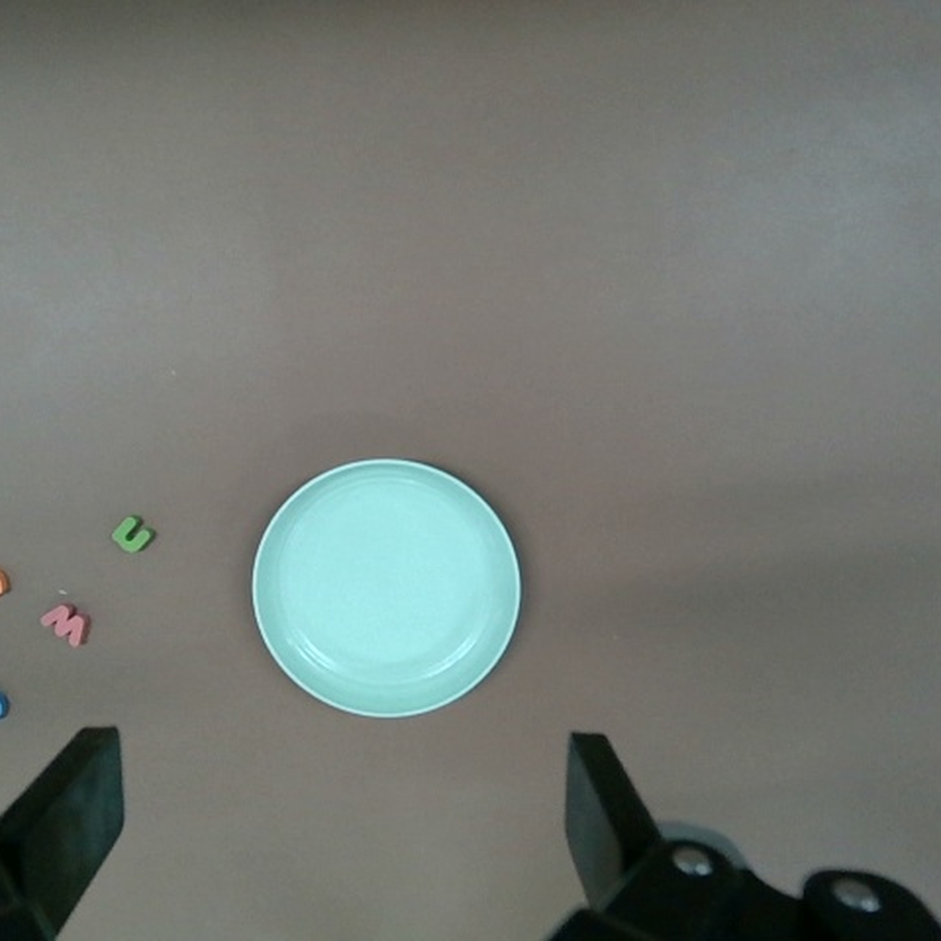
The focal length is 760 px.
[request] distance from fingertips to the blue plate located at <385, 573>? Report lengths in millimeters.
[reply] Distance is 417 millimeters.
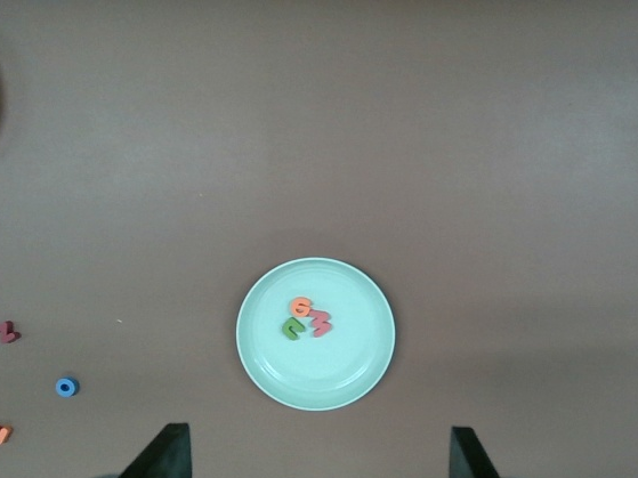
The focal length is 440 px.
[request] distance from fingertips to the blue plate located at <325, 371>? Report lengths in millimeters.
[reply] Distance is 423 millimeters.
